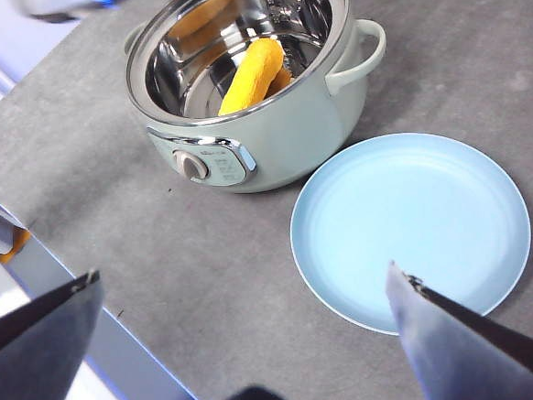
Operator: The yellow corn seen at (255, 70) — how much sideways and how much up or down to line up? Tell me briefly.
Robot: Approximately 0.9 centimetres right and 4.3 centimetres up.
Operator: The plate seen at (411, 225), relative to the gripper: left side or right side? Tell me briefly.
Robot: Should be right.
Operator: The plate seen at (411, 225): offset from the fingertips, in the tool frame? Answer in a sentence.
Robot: It's 15.1 centimetres right, 8.7 centimetres down and 23.3 centimetres forward in the gripper's frame.
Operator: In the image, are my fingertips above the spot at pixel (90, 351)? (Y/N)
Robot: Y.
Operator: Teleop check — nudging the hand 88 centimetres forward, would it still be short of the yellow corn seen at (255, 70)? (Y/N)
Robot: N
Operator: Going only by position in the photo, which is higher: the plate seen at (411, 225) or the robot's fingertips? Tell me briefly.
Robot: In the photo, the plate seen at (411, 225) appears higher than the robot's fingertips.
